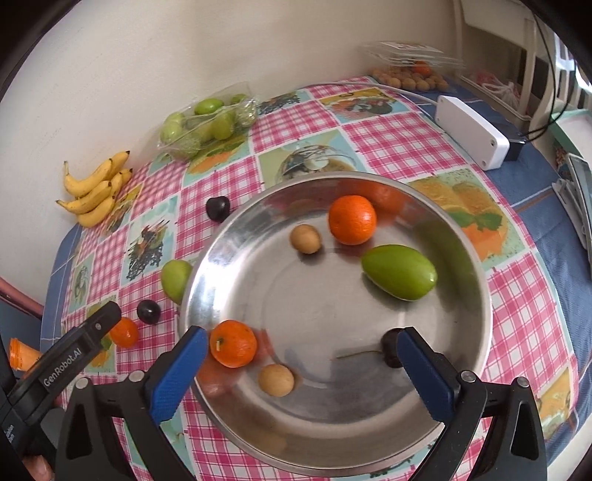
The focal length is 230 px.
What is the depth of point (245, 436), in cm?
11.8
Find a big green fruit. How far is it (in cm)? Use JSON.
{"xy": [208, 106], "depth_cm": 30.0}
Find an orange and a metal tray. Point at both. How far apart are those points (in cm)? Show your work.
Orange: pixel (352, 216), depth ≈ 16.5 cm
Metal tray: pixel (354, 414), depth ≈ 13.2 cm
Difference in the image plane ≈ 14.3 cm
Depth difference = 16.5 - 13.2 = 3.3 cm
Distance = sqrt(difference in the image plane^2 + depth difference^2) = sqrt(14.3^2 + 3.3^2) = 14.7 cm
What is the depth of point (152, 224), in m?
0.285
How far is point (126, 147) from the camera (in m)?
0.358
